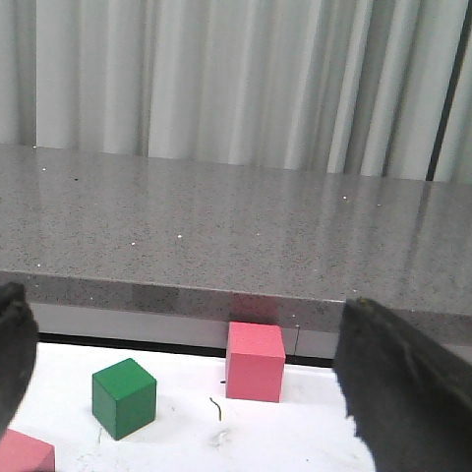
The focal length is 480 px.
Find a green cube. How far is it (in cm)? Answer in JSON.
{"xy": [125, 396], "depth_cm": 46.3}
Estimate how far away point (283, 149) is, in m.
1.164
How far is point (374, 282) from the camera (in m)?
0.620
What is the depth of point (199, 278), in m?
0.596
